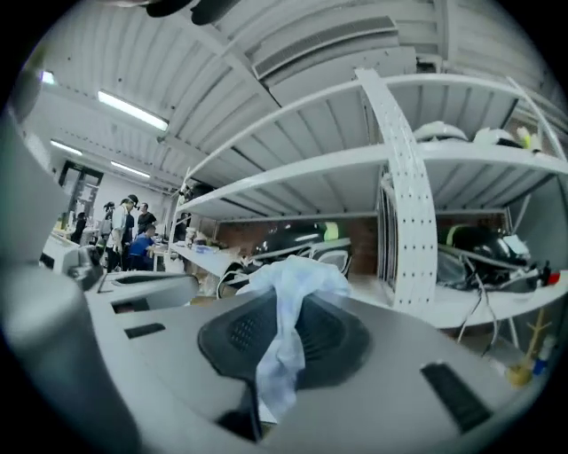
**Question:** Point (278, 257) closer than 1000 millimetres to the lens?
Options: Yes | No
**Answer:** Yes

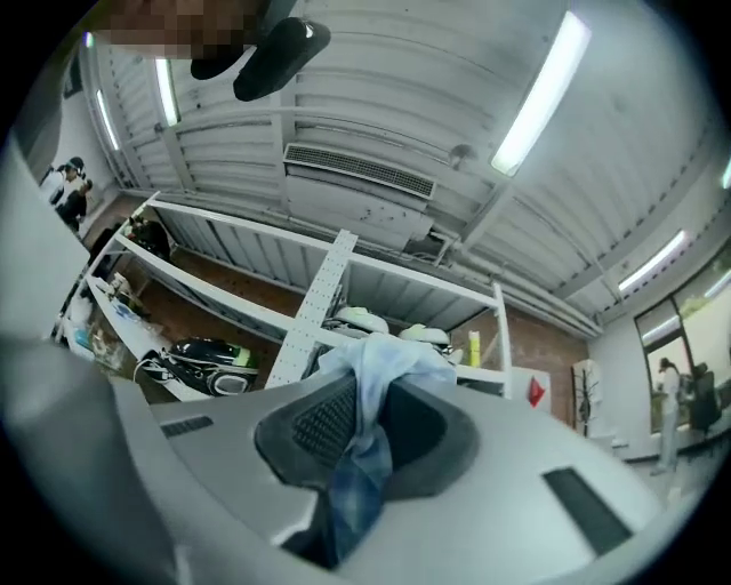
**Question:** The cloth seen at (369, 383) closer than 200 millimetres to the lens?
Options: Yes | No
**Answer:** Yes

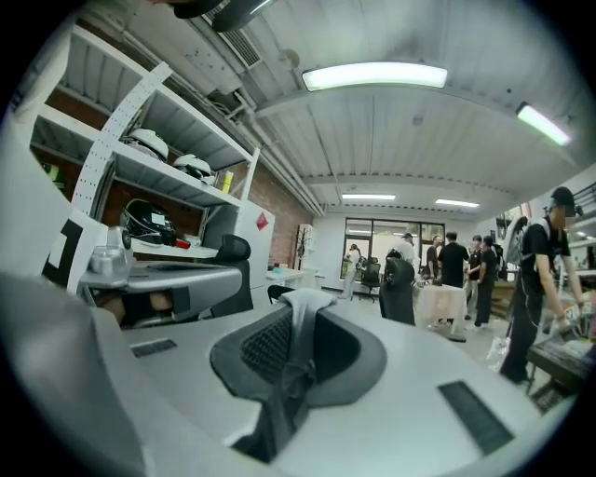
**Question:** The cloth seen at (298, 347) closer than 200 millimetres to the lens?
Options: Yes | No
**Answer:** Yes

